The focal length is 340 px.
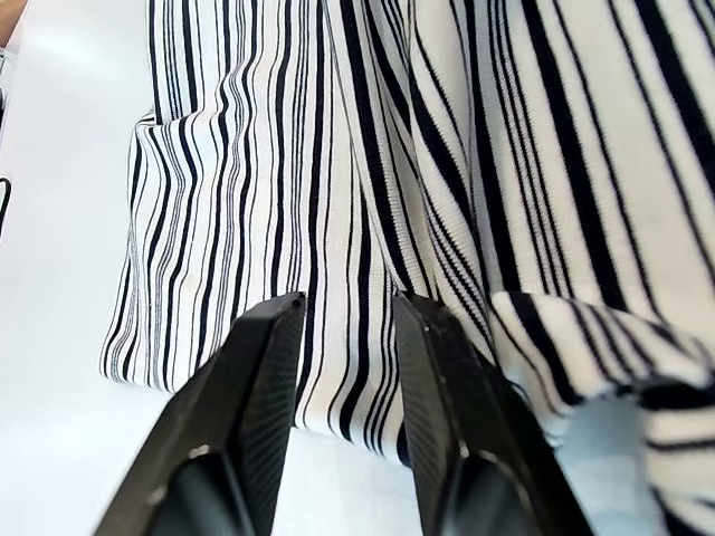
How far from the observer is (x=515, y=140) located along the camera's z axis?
0.296 feet

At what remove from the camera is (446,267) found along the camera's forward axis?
0.291 ft

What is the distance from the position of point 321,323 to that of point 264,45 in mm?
141

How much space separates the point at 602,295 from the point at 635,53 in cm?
5.5

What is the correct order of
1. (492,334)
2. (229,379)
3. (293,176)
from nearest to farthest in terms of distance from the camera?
(229,379)
(492,334)
(293,176)

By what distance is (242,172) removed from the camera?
0.163m

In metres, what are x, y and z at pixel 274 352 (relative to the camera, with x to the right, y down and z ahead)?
(-0.018, 0.014, 0.070)

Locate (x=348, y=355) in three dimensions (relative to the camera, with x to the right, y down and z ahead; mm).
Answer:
(-4, 23, 113)

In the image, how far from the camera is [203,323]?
0.525 feet

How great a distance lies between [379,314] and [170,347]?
0.115 metres

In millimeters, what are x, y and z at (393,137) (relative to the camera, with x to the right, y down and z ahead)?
(11, -48, 110)

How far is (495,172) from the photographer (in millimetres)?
92

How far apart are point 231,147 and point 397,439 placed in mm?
153

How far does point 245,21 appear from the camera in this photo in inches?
6.77

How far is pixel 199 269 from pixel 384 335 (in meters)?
0.108

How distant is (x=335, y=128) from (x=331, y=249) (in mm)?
49

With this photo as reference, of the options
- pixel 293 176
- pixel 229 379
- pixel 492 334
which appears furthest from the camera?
pixel 293 176

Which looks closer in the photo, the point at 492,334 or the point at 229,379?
the point at 229,379

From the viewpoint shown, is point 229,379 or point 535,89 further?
point 535,89

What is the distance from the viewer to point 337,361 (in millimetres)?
114

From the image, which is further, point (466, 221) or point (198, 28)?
point (198, 28)

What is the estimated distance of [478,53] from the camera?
0.092m

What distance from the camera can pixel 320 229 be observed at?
5.13 inches
